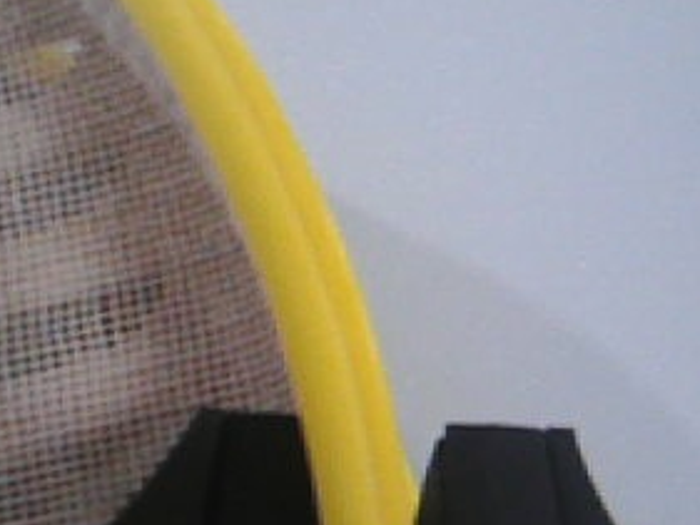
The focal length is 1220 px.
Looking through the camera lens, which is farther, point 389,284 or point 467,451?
point 389,284

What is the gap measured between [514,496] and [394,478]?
0.48 inches

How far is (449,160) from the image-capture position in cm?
23.3

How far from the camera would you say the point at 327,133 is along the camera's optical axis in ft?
0.77

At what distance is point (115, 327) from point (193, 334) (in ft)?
0.03

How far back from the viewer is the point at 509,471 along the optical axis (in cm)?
10.6

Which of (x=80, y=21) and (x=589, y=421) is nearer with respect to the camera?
(x=80, y=21)

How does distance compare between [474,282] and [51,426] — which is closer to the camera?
[51,426]

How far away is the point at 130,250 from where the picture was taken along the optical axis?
0.497ft

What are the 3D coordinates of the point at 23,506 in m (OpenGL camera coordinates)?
(-0.038, -0.029, -0.147)

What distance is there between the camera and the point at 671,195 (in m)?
0.23

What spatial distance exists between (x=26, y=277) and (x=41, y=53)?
29mm

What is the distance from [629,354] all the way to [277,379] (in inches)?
4.08

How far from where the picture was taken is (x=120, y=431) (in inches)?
5.79

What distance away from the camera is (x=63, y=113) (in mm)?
156

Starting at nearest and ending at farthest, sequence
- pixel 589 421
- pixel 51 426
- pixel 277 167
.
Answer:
pixel 277 167
pixel 51 426
pixel 589 421

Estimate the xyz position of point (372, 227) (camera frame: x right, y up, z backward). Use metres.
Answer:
(0.004, 0.007, -0.231)

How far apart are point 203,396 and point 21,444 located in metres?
0.02

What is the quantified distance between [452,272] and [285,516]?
134 mm

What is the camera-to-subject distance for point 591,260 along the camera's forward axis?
22.9cm

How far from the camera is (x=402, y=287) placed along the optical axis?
22.8cm

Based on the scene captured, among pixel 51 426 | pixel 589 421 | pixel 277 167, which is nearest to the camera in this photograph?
pixel 277 167

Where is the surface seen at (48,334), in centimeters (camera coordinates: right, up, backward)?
(-3.7, -0.9, -15.1)
